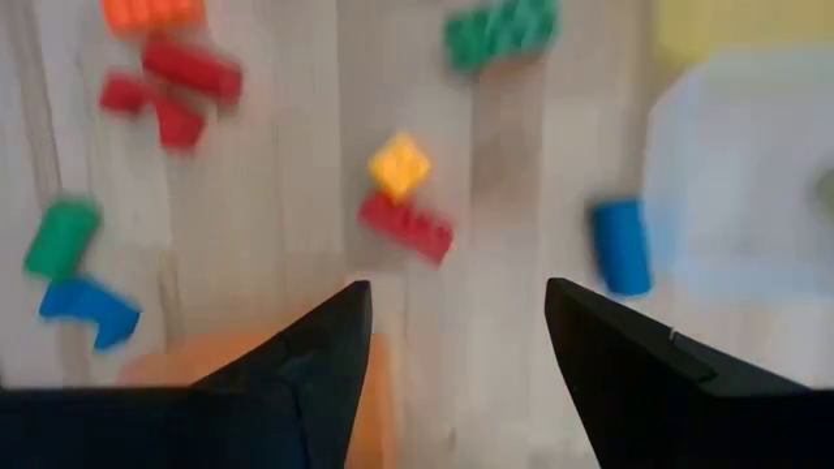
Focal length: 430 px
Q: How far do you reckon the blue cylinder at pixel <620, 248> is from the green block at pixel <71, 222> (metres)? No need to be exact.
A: A straight line from the blue cylinder at pixel <620, 248> to the green block at pixel <71, 222> would be 0.40 m long.
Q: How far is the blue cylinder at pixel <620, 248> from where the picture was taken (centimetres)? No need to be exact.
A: From the viewpoint of this photo, the blue cylinder at pixel <620, 248> is 27 cm away.
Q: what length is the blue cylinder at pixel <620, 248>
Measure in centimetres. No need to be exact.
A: Lengthwise, the blue cylinder at pixel <620, 248> comes in at around 6 cm.
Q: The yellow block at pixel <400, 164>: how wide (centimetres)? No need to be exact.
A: From the image, the width of the yellow block at pixel <400, 164> is estimated at 4 cm.
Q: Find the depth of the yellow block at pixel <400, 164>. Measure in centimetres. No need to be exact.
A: The yellow block at pixel <400, 164> sits 28 cm from the camera.
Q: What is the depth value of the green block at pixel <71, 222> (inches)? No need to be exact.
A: In this image, the depth of the green block at pixel <71, 222> is roughly 13 in.
